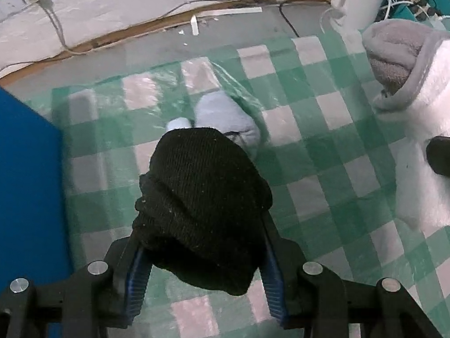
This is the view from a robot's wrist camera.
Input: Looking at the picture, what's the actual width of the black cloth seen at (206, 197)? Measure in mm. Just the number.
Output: 43
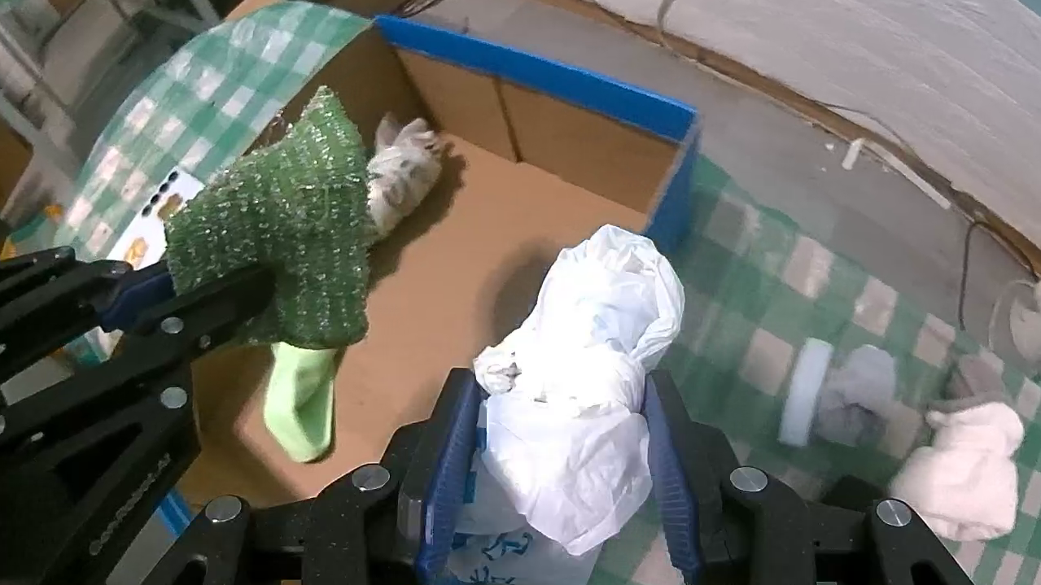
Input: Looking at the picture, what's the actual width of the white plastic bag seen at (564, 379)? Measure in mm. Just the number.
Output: 39
